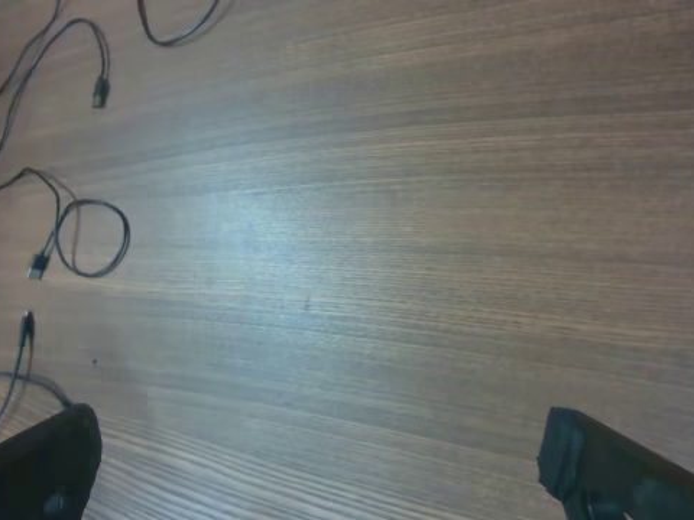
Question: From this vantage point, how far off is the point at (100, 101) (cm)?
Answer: about 51.5 cm

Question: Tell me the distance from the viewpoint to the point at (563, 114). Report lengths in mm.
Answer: about 330 mm

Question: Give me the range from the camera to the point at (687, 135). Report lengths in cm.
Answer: about 30.1 cm

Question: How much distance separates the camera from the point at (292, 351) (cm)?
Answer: about 38.4 cm

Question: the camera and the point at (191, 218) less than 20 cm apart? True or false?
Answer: false

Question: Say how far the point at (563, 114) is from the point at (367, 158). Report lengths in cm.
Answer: about 14.4 cm

